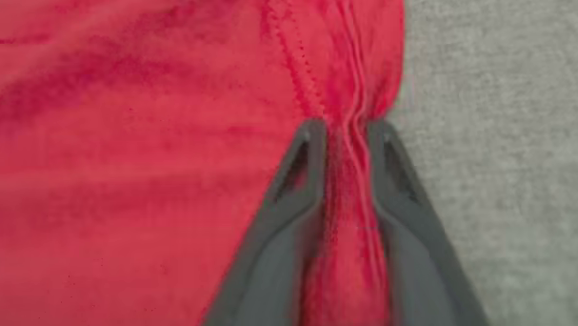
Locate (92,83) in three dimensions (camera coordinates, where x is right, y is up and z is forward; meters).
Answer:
(-0.049, 0.020, 0.122)

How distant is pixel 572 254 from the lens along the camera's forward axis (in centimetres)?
7.7

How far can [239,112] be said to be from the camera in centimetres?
10.9

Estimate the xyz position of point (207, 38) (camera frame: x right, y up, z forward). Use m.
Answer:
(-0.020, 0.031, 0.119)

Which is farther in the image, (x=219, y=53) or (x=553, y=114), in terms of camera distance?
(x=219, y=53)

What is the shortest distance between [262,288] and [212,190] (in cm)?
3.5

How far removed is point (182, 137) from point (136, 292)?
0.033 m

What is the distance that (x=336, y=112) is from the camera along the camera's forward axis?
101 millimetres

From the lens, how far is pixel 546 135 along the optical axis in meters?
0.088

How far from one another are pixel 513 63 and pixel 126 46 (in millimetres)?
95

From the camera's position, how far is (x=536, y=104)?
9.2 cm

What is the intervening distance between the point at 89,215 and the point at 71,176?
1.1 centimetres

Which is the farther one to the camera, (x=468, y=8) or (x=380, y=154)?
(x=468, y=8)

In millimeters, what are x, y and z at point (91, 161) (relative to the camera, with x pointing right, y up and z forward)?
(-44, 1, 112)

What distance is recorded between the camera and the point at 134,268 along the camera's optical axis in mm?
97

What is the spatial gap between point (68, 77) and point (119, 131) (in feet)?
0.076

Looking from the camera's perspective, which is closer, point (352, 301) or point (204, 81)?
point (352, 301)

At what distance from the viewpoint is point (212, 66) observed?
0.380 ft

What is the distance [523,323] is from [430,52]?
62mm

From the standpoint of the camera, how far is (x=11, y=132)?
12.2cm

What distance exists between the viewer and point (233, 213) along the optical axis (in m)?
0.097
